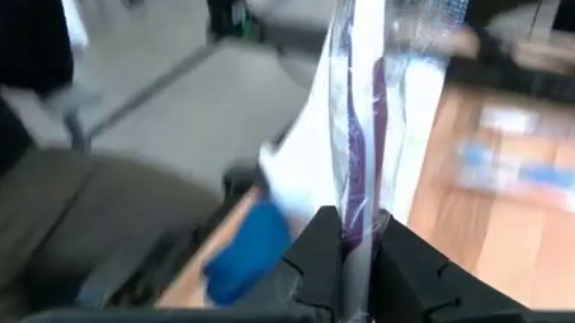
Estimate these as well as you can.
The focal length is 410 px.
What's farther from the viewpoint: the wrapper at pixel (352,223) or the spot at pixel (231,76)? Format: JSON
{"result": "spot at pixel (231,76)"}
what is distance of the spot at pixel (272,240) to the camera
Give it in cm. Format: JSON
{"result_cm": 35.3}
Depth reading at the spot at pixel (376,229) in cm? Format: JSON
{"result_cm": 8.7}
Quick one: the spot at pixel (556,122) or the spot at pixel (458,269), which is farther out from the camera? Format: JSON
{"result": "spot at pixel (556,122)"}
